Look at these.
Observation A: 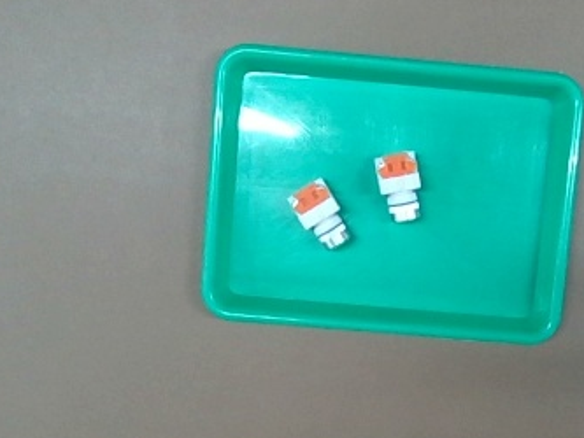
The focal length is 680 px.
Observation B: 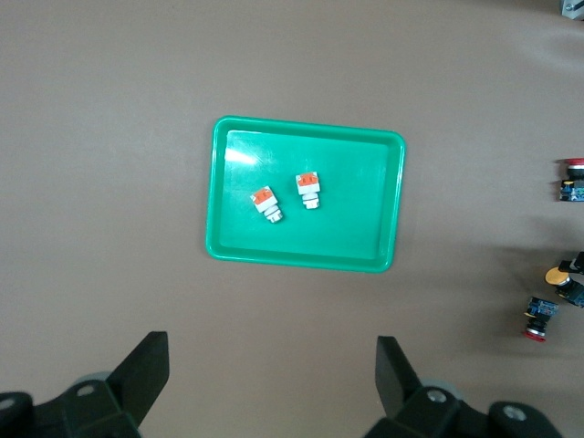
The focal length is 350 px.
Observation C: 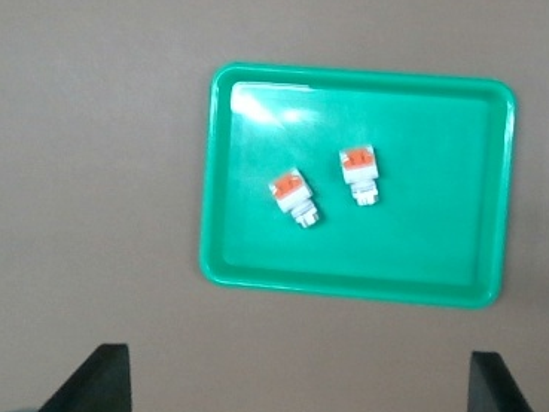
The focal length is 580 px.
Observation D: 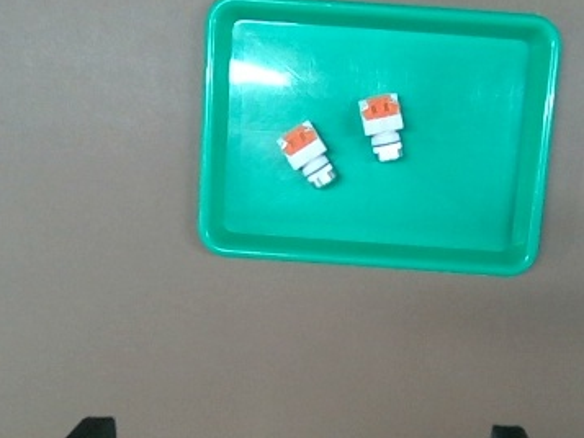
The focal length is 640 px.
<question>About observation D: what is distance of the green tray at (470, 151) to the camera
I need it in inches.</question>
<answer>Close to 24.7 inches.</answer>
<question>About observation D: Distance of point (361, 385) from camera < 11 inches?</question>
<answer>no</answer>
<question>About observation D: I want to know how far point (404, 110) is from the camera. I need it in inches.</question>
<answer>Point (404, 110) sits about 24.7 inches away.</answer>
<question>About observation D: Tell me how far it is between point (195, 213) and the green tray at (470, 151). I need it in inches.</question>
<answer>About 11.3 inches.</answer>
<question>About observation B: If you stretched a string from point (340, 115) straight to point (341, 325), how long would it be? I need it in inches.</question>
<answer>15.5 inches</answer>
